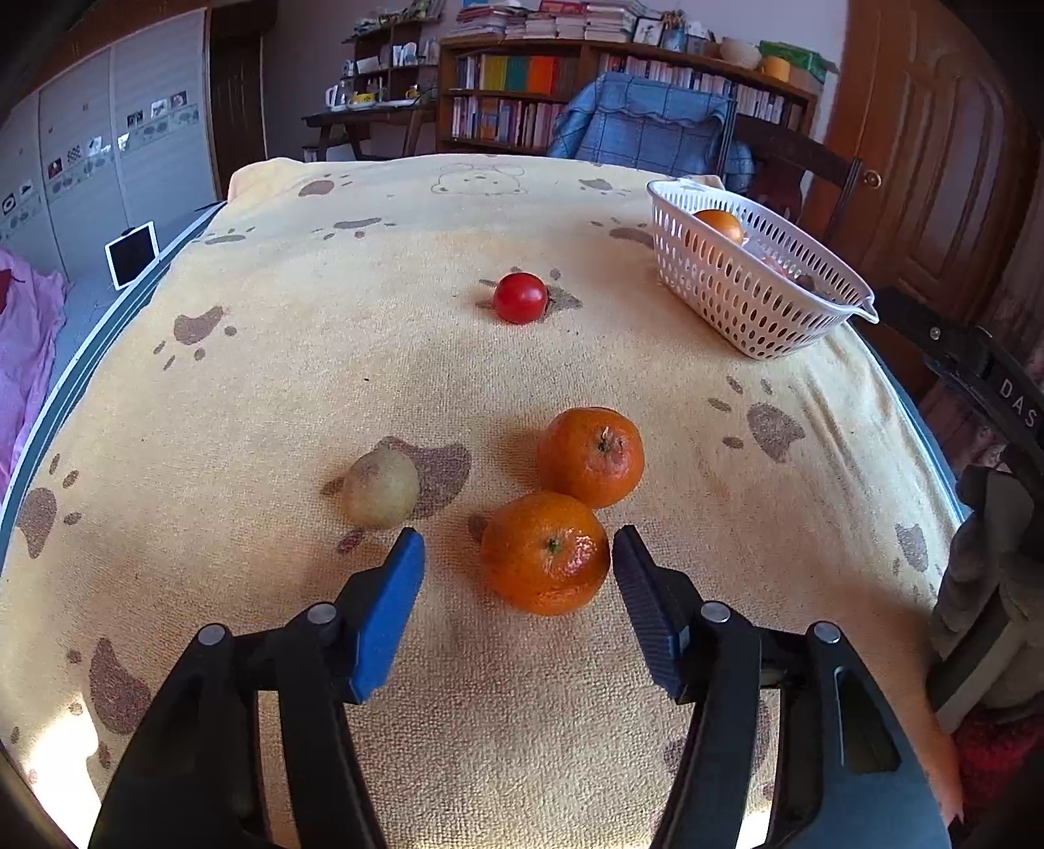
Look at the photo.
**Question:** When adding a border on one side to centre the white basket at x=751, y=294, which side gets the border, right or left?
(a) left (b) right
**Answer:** (b)

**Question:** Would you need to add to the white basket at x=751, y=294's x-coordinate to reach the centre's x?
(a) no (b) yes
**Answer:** (a)

